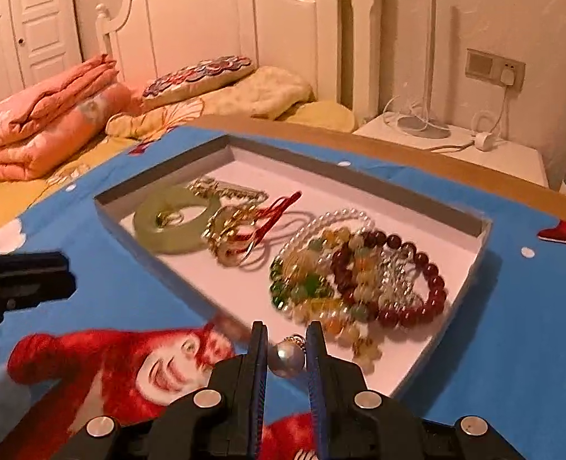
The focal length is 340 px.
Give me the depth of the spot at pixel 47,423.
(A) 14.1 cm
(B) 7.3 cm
(A) 14.1 cm
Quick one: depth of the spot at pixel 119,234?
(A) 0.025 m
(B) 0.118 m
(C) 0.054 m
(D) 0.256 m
(D) 0.256 m
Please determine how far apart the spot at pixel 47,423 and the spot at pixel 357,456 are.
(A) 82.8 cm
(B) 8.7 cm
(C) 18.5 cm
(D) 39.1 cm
(C) 18.5 cm
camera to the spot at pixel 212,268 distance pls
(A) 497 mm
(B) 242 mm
(B) 242 mm
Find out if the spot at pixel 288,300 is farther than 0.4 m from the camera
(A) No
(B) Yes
(A) No
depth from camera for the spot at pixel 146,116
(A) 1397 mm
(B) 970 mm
(B) 970 mm
